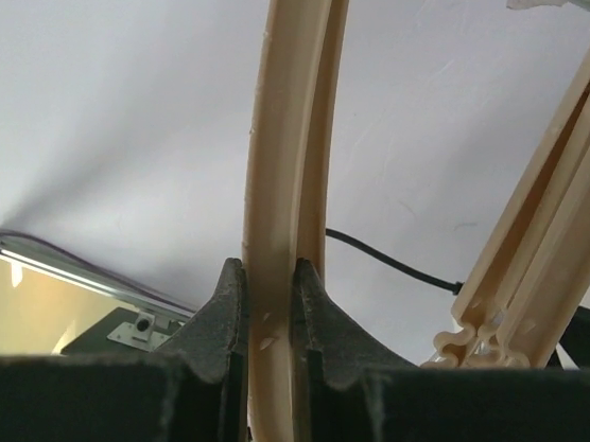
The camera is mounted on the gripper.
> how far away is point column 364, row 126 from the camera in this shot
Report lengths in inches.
25.8in.
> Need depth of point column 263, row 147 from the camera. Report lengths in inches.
Somewhere near 4.7in.
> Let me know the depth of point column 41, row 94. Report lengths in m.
Approximately 0.702m.
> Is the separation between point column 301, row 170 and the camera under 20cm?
yes
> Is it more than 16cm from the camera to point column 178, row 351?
no
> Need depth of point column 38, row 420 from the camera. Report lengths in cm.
Maybe 3.1cm.
